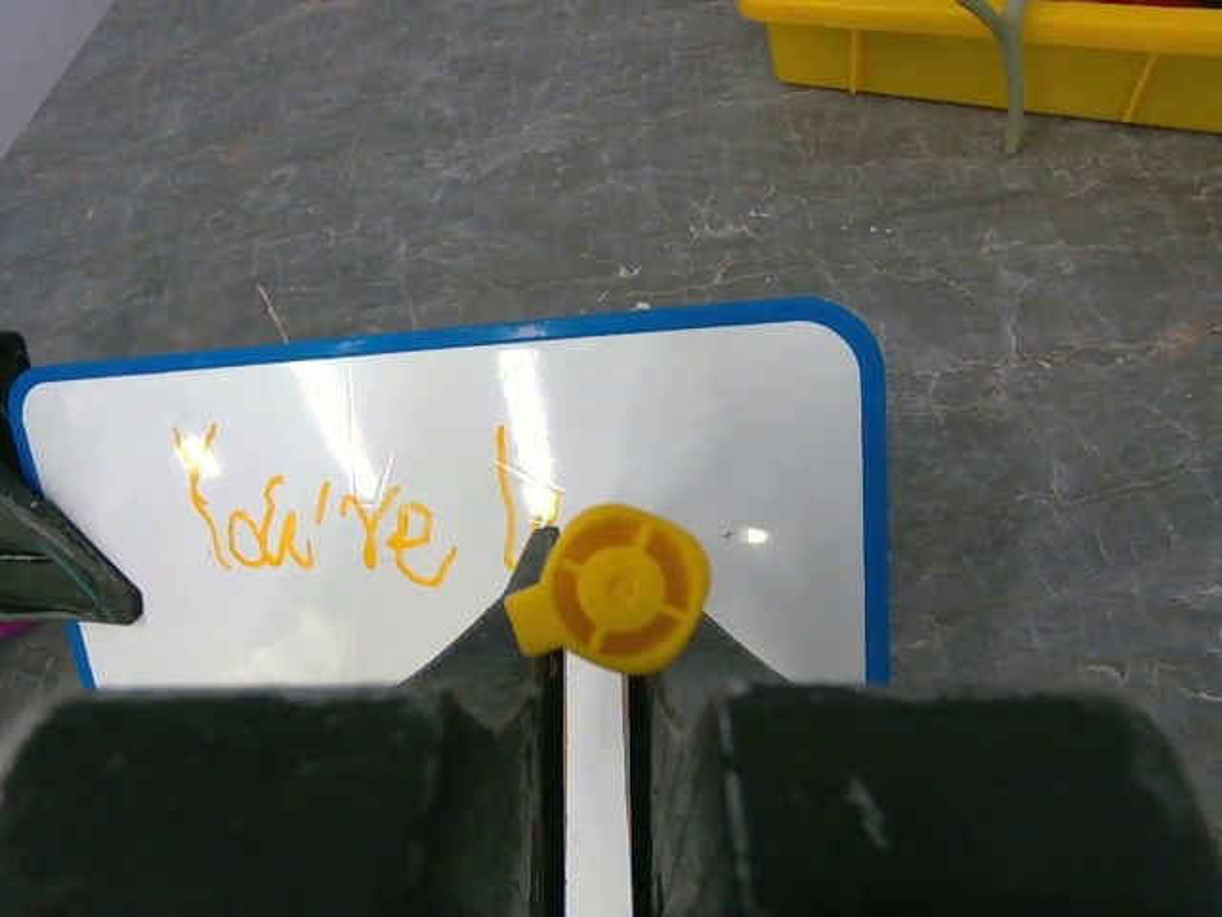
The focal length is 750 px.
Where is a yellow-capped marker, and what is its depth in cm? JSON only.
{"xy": [617, 600], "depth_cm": 8.2}
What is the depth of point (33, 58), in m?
0.68
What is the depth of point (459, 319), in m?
0.41
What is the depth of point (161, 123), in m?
0.58
